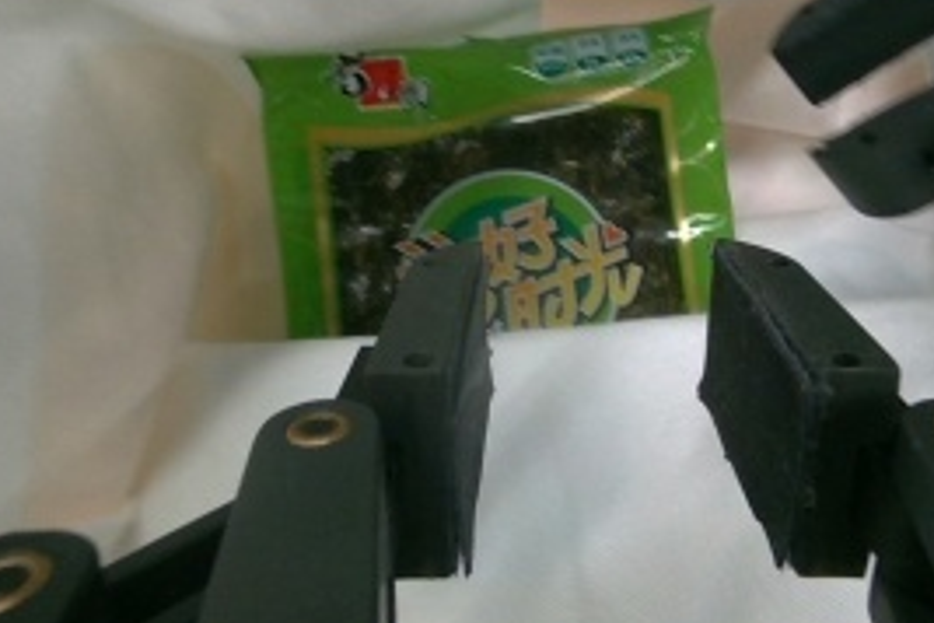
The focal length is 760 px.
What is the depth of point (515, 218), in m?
0.18
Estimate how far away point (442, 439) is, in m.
0.07
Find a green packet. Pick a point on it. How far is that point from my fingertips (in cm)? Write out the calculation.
Where the fingertips would meet: at (589, 306), depth: about 11.4 cm
Green packet: at (526, 141), depth: about 18.0 cm
Forward = object depth - fingertip depth = 18.0 - 11.4 = 6.6 cm
Right of the fingertips: about -0.9 cm
Down from the fingertips: about -3.5 cm
Distance = sqrt(forward^2 + right^2 + down^2) = sqrt(6.6^2 + (-0.9)^2 + (-3.5)^2) = 7.5 cm
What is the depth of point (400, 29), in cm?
17.5
